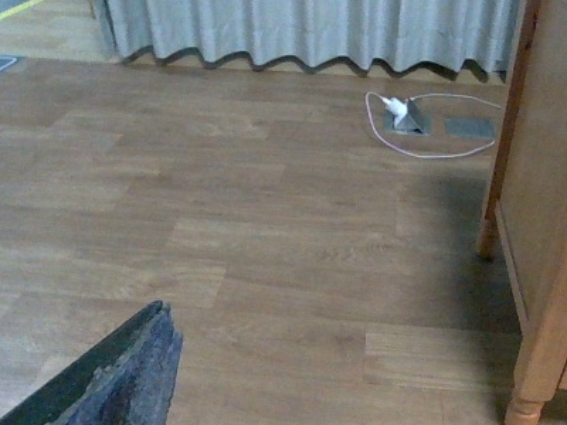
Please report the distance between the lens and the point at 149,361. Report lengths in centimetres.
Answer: 8.9 cm
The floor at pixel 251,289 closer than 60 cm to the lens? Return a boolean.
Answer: false
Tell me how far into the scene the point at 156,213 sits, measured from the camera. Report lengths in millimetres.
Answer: 1132 mm
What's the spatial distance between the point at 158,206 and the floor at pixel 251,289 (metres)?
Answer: 0.320 m
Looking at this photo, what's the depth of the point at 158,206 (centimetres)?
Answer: 115.1 cm
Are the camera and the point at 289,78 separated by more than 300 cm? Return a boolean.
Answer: false
